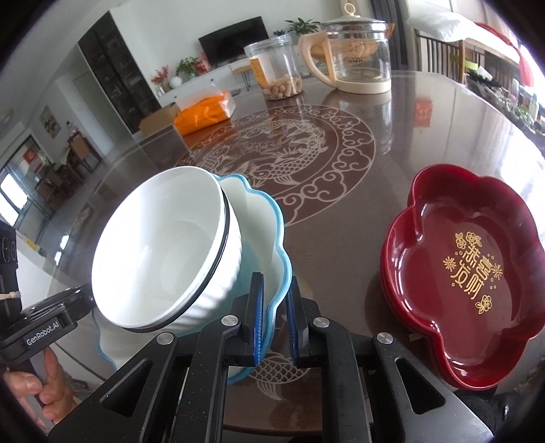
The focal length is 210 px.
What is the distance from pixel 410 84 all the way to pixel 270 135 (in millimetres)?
433

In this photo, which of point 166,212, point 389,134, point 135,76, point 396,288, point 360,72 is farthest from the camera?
point 135,76

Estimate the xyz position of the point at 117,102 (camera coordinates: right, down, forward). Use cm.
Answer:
(-249.0, -200.5, 231.0)

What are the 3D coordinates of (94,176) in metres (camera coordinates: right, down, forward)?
(-3.173, -0.895, 2.764)

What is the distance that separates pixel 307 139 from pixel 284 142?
36 mm

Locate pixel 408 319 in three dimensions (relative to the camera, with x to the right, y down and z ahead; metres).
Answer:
(0.078, 0.053, 0.091)

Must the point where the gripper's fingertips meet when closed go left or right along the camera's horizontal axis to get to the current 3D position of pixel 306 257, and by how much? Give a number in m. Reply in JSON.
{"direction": "right", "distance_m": 0.033}

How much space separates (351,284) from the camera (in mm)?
165

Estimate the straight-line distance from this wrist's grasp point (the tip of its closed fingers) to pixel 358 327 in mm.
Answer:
83

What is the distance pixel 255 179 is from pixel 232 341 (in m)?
0.236

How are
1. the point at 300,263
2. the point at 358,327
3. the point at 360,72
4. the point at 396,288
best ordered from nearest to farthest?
the point at 396,288
the point at 358,327
the point at 300,263
the point at 360,72

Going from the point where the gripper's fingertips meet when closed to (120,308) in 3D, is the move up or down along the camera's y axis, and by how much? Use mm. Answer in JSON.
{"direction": "down", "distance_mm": 23}

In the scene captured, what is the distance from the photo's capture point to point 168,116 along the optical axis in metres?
2.358

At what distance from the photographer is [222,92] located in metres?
0.441

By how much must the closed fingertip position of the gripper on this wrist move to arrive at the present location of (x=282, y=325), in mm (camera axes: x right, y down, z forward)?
(9, 46, 32)

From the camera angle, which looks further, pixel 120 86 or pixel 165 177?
pixel 120 86

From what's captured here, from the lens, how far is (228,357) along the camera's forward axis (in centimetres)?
6.5

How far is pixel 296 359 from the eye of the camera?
65 millimetres

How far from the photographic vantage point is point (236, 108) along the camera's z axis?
492 millimetres

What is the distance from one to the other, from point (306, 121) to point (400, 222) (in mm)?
287

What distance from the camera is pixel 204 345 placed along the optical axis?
6.3cm

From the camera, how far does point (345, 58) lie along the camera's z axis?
1.083 feet

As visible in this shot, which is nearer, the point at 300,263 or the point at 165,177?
the point at 165,177

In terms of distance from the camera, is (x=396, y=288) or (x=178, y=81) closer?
(x=396, y=288)

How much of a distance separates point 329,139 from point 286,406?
0.332 meters

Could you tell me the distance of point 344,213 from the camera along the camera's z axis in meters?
0.209

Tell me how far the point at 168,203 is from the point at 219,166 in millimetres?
188
